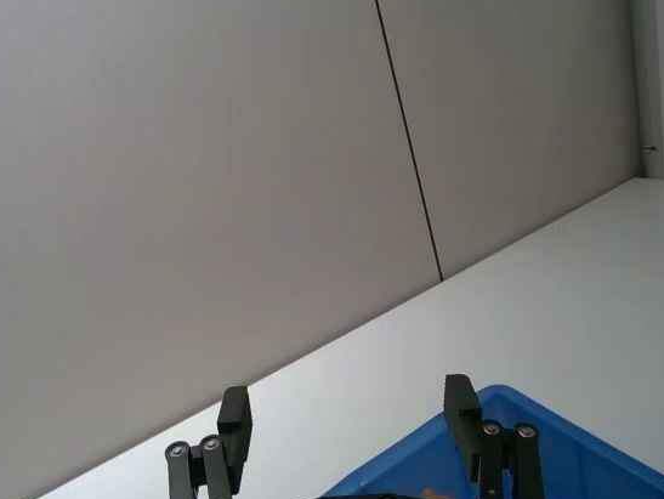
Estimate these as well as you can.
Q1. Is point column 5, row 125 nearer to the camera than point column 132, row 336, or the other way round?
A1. point column 5, row 125

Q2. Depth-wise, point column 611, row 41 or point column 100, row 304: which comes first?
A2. point column 100, row 304

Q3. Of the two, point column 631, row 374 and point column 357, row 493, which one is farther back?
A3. point column 631, row 374

